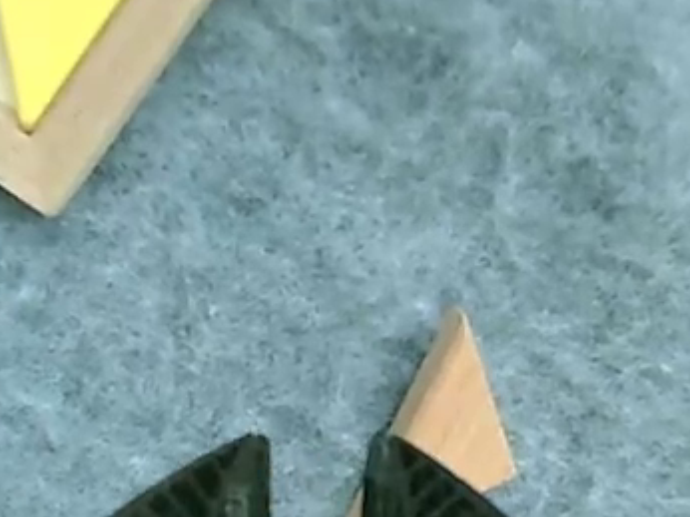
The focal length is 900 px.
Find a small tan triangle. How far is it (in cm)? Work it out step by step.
Pixel: (449, 418)
Edge pixels: (393, 423), (488, 392)
Span in the image = √((488 - 393)² + (423 - 392)²) = 100 px
Actual span ≈ 1.8 cm
Depth = focal length × actual span / span in the image = 900 × 1.8 / 100 = 16.2 cm
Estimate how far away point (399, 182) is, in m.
0.158
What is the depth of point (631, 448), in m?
0.171
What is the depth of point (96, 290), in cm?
16.2
